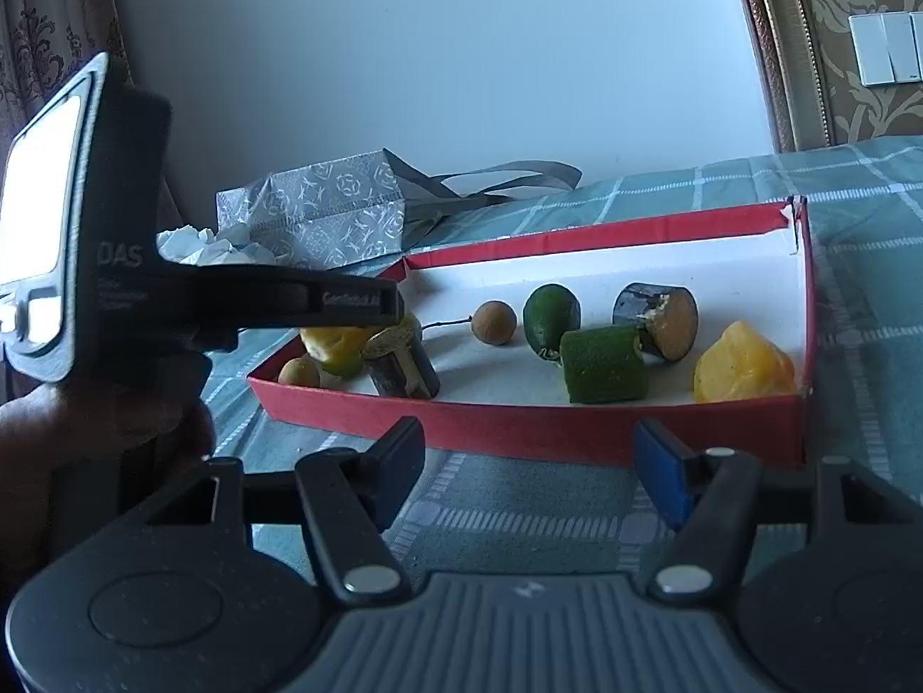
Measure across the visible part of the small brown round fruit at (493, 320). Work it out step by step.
Actual span ≈ 2.6 cm
Edge pixels: (493, 300), (493, 345)
Span in the image = 345 - 300 = 45 px
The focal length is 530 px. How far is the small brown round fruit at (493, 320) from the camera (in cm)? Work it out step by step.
Distance = focal length * actual span / span in the image = 530 * 2.6 / 45 = 30.6 cm
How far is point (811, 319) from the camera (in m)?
0.193
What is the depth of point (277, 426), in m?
0.304
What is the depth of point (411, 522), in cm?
20.1
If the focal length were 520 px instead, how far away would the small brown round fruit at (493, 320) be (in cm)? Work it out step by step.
Distance = focal length * actual span / span in the image = 520 * 2.6 / 45 = 30.0 cm
